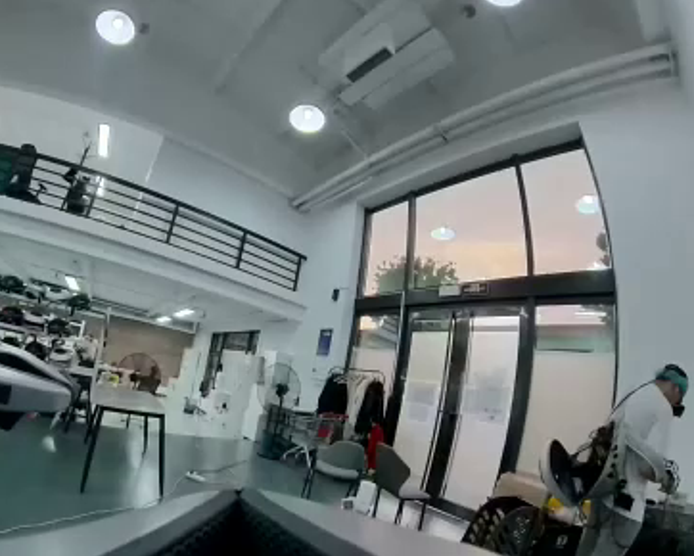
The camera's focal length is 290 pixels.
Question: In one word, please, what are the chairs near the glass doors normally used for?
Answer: Sitting

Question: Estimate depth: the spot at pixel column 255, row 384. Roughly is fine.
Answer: 17 feet

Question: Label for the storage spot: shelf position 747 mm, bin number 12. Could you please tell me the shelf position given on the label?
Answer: The shelf position given on the label is 747 mm.

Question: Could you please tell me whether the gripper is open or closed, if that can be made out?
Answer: It can't be clearly seen.

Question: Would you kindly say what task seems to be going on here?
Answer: Someone in white is standing at the right, looking down and seemingly working on something by hand, though the exact task isn't clear.

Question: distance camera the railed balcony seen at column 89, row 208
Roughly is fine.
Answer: 11 feet

